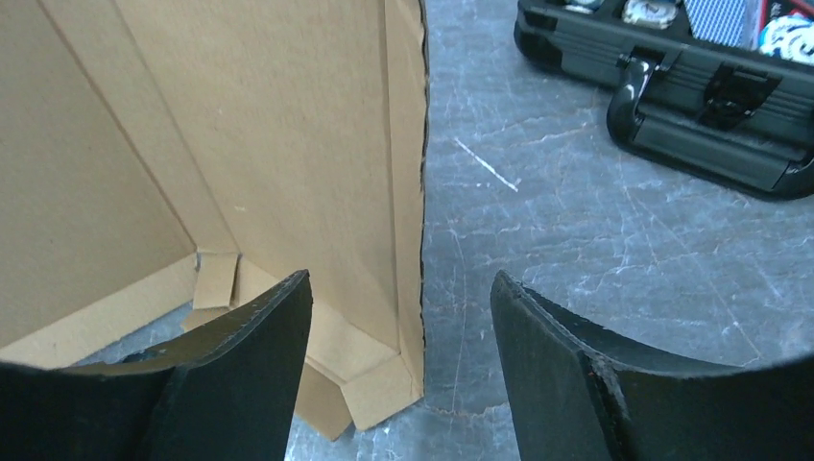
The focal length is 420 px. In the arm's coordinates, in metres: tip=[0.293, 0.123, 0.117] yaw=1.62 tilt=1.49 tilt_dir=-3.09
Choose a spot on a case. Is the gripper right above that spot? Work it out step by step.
Case: at (710, 109)
Where the gripper would land: (416, 349)
Offset right in the picture ≈ 0.207 m
Offset up in the picture ≈ 0.158 m
Picture right, in the arm's axes = (cos(yaw), sin(yaw)) = (cos(1.62), sin(1.62)) = (-0.049, 0.999)
Picture up, in the arm's axes = (-sin(yaw), cos(yaw)) = (-0.999, -0.049)
Move = offset right * picture right + offset up * picture up = 0.207 * (-0.049, 0.999) + 0.158 * (-0.999, -0.049) = (-0.168, 0.199) m
New position = tip + move = (0.293, 0.123) + (-0.168, 0.199) = (0.125, 0.322) m
Length of the move = sqrt((-0.168)^2 + 0.199^2) = 0.260 m
Lined up (within 0.02 m)? 0.260 >= 0.02, so no
